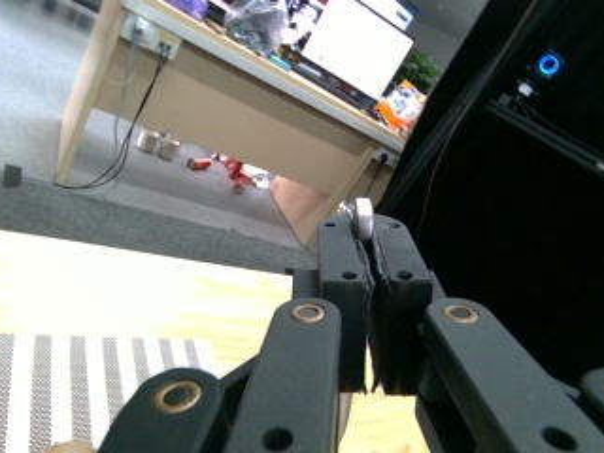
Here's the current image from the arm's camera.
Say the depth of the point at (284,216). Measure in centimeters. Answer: 239 cm
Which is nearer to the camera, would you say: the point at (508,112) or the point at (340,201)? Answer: the point at (508,112)
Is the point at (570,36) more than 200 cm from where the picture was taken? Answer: no
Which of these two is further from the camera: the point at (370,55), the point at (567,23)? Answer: the point at (370,55)
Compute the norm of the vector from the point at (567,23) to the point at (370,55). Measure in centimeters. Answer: 93 cm
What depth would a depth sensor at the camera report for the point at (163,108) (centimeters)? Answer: 151 cm
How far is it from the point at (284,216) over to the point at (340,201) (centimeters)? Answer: 44 cm
